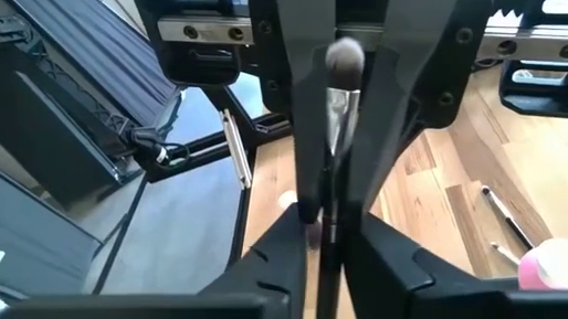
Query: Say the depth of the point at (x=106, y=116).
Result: 68.9 centimeters
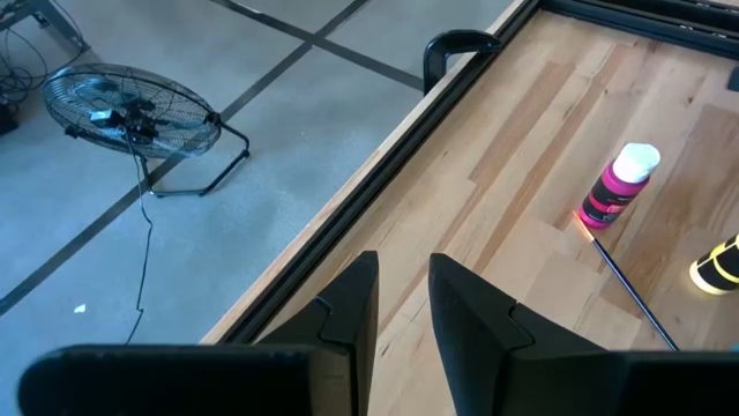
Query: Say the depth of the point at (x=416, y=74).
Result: 177.9 centimeters
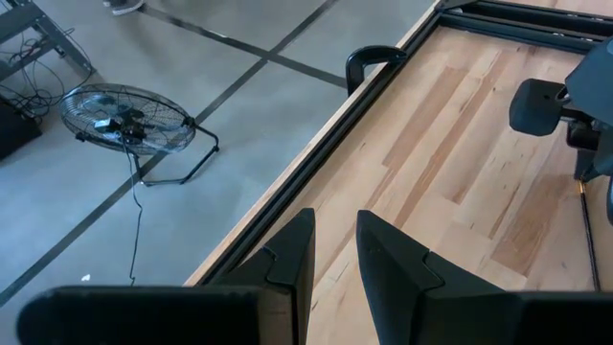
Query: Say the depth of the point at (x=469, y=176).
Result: 39.5 centimeters
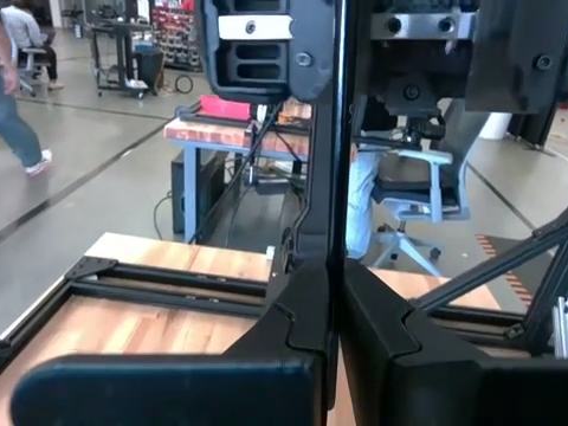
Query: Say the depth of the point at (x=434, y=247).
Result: 237.5 centimeters
